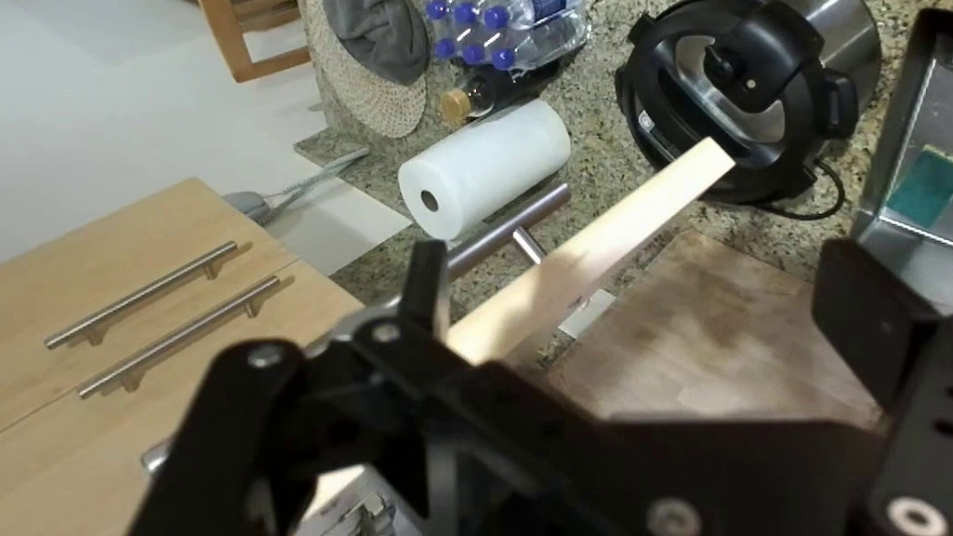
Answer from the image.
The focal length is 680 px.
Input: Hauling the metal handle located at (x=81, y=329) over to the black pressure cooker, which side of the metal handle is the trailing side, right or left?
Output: Left
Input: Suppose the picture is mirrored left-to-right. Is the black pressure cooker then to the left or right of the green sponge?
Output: Right
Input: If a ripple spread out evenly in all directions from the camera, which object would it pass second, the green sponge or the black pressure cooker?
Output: The green sponge
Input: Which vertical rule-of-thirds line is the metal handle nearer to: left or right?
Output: Left
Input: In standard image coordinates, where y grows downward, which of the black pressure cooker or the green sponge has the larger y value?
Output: The green sponge
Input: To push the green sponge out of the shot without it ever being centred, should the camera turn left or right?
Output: Left
